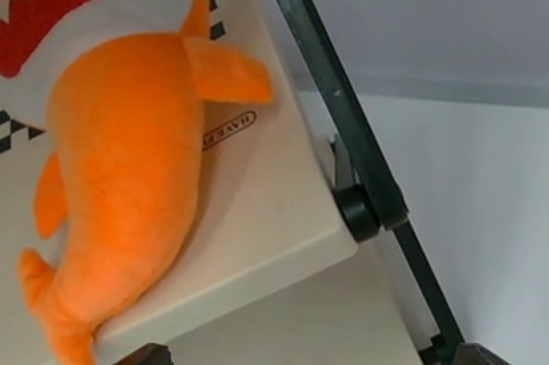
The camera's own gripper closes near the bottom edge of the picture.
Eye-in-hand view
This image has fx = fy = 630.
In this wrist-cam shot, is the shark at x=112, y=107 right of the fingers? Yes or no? no
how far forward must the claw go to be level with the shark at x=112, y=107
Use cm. 13.1
